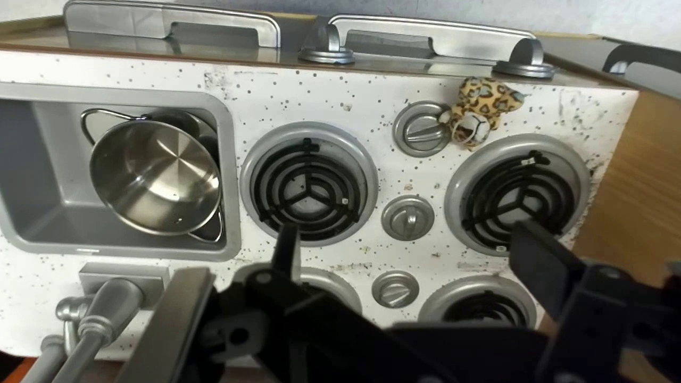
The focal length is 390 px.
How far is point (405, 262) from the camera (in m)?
0.43
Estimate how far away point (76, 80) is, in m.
0.33
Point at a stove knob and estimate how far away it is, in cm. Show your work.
Location: (407, 218)
Opposite edges: (381, 218), (433, 218)
Span in pixels = 433 - 381 = 52 px
True span: about 5.3 cm
Depth = focal length * true span / span in pixels = 390 * 5.3 / 52 = 39.8 cm
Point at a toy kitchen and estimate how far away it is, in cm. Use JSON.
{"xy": [209, 124], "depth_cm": 36.4}
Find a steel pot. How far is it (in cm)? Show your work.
Location: (155, 171)
Opposite edges: (90, 174), (219, 174)
Span in pixels = 219 - 90 = 129 px
True span: about 12.7 cm
Depth = focal length * true span / span in pixels = 390 * 12.7 / 129 = 38.4 cm
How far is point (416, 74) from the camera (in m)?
0.34
